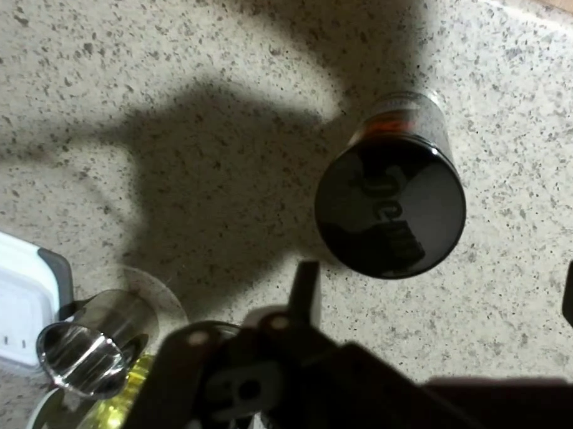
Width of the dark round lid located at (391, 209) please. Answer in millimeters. 75 mm wide.
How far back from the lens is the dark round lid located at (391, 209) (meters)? It's roughly 0.230 m from the lens.
